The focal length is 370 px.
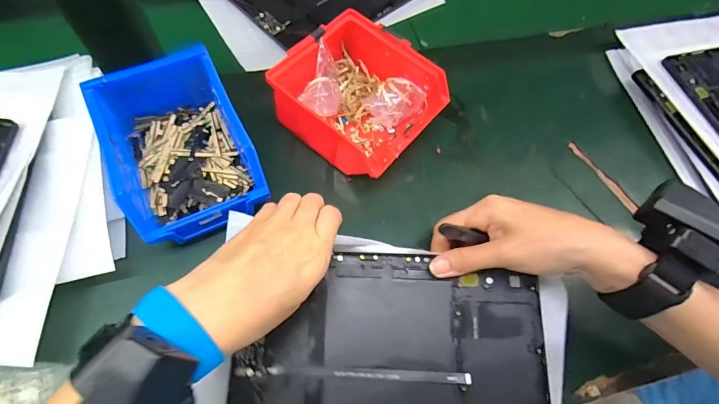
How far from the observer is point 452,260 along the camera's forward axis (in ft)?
0.96

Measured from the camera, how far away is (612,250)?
25.1 centimetres

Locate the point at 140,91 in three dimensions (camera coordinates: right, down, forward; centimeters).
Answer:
(-19.7, -9.9, 32.6)

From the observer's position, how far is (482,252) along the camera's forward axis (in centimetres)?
28.1

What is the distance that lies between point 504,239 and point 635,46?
34.4cm

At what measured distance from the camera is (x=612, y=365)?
0.33 metres

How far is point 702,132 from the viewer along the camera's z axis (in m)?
0.41

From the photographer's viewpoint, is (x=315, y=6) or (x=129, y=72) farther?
(x=315, y=6)

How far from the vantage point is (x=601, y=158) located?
409mm

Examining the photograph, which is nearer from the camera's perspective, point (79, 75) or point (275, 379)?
point (275, 379)

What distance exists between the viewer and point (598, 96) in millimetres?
455

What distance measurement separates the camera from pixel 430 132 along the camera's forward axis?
15.70 inches

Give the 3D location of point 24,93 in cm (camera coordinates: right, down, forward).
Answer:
(-29.3, -9.5, 31.1)

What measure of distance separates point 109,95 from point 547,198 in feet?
1.37

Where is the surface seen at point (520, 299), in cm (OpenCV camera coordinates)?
(12.7, 7.8, 30.1)

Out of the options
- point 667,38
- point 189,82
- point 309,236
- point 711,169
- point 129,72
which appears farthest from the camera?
point 667,38

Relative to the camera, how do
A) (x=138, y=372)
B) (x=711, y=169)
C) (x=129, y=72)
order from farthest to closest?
(x=711, y=169), (x=129, y=72), (x=138, y=372)

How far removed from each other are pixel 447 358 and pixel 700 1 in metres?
0.60

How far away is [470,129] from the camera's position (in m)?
0.41

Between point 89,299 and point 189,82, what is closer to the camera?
point 89,299

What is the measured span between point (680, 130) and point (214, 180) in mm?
477

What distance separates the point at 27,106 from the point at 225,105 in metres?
0.18

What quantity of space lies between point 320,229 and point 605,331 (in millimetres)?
275
